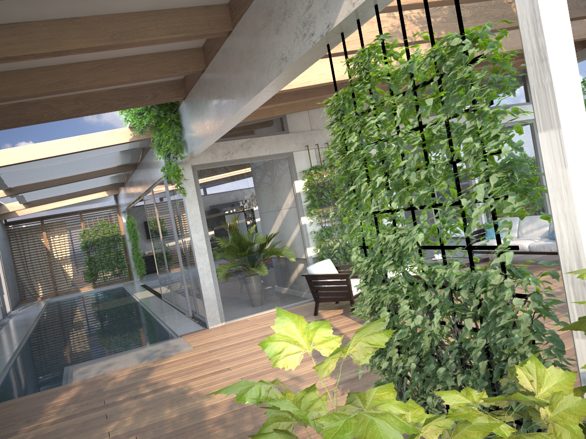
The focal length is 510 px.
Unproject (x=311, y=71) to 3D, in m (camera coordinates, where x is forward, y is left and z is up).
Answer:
(6.63, -0.24, 1.93)

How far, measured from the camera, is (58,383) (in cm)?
685

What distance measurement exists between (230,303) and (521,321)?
657 cm

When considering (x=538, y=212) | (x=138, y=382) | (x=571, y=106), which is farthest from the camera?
(x=538, y=212)

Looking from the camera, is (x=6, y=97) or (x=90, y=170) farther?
(x=90, y=170)

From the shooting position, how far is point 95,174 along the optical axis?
12.8 meters

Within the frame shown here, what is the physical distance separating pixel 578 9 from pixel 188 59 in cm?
515

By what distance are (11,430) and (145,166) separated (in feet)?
23.7

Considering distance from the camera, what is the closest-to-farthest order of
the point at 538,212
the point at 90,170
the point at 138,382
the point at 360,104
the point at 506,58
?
the point at 506,58
the point at 360,104
the point at 138,382
the point at 538,212
the point at 90,170

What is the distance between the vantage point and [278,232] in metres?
8.80

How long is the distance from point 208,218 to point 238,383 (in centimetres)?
756

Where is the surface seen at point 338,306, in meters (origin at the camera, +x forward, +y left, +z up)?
(8.12, -0.73, -1.39)

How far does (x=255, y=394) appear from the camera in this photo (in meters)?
0.85

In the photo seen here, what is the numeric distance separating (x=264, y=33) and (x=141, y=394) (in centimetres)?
390

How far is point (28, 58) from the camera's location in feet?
13.7

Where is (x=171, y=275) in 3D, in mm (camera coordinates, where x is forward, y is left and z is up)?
(10952, 2624, -1217)

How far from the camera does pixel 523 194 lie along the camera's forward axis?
85.8 inches

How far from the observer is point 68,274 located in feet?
66.7

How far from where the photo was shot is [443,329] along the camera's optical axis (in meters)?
2.79

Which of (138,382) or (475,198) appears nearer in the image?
(475,198)

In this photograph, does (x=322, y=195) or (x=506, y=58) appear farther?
(x=322, y=195)

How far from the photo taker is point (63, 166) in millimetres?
11121

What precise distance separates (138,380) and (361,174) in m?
4.26
